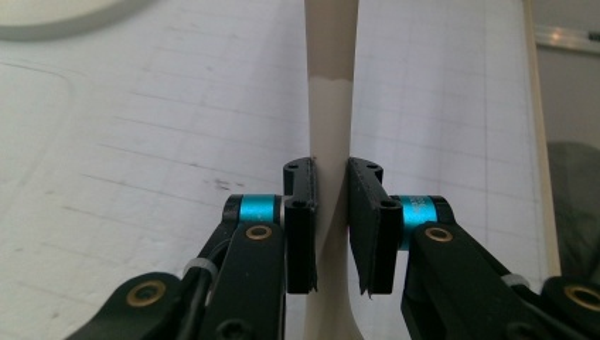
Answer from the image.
The additional distance from the camera to the spot at (84,94), beyond the spot at (118,216), is 3.5 cm.
A string stretched from the spot at (456,179) to the spot at (84,94) would measure 23.0 cm.
In camera coordinates, the spot at (71,71) has a depth of 20.4 cm.
The actual distance between the spot at (122,30) and the spot at (71,71) is close to 4.5 cm.
The spot at (118,216) lies at a distance from the spot at (561,46) of about 137.5 cm.
Seen from the camera, the spot at (561,46) lies at a depth of 102.6 cm.
Looking through the camera, the spot at (304,95) is about 18.8 cm away.
Between the spot at (456,179) and the spot at (122,30), the more distant from the lens is the spot at (122,30).
